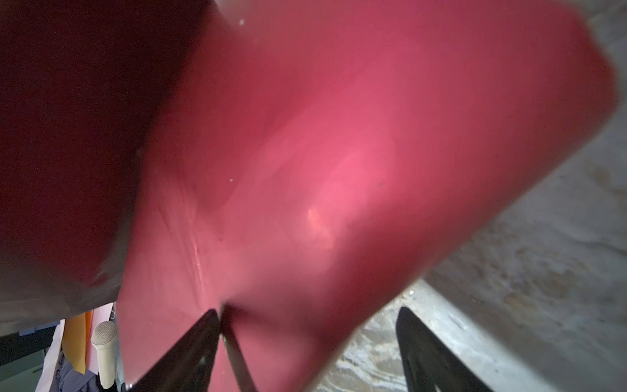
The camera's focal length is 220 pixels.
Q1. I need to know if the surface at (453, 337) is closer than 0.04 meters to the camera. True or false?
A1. false

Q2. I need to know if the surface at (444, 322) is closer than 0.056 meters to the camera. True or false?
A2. false

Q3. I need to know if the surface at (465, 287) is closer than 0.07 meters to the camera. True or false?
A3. false

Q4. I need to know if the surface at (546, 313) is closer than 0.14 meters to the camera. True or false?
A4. true

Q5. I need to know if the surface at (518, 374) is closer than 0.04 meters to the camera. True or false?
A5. false

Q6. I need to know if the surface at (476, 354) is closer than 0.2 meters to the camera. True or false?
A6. true

